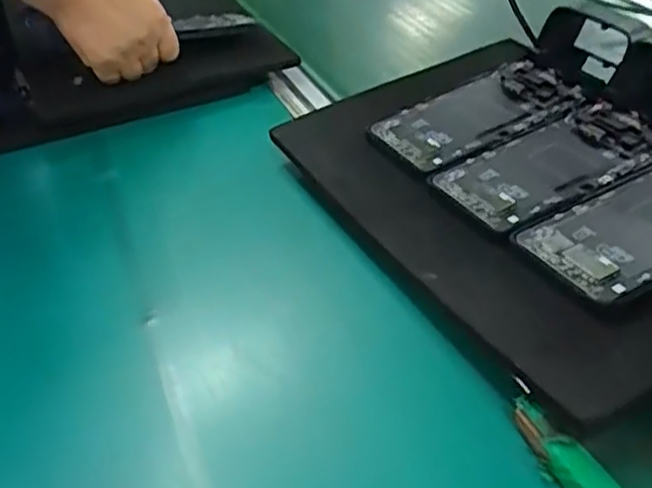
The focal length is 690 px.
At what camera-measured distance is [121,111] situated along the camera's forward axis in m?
0.618

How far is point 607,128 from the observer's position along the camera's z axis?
48.0cm

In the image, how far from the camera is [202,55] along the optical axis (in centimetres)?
64.5

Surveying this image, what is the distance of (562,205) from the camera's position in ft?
1.406

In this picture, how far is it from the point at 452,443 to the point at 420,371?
0.260 ft

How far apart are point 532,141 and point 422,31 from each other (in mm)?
1579

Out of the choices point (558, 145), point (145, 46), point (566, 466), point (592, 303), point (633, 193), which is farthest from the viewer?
point (145, 46)

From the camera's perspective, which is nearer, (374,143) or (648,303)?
(648,303)

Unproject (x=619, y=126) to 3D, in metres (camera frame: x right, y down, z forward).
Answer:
(0.200, -0.080, 0.478)

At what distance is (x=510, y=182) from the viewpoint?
1.478 ft

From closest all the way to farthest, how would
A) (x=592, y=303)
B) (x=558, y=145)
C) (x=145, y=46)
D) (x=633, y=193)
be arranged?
(x=592, y=303)
(x=633, y=193)
(x=558, y=145)
(x=145, y=46)

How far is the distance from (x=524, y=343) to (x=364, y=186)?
16.8 centimetres

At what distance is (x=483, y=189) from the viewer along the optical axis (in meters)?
0.448

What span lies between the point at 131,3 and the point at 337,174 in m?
0.250

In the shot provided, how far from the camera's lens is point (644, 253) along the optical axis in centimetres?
38.2

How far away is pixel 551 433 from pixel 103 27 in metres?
0.487

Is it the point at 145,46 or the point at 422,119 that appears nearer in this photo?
the point at 422,119

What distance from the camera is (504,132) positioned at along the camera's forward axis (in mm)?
495

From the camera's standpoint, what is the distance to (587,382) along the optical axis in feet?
1.116

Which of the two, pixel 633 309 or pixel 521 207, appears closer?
pixel 633 309

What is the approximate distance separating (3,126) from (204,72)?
0.611 ft

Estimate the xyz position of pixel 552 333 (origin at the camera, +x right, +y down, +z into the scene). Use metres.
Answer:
(0.118, 0.047, 0.364)

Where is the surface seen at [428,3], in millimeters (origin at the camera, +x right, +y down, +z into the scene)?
(286, -674, 1944)
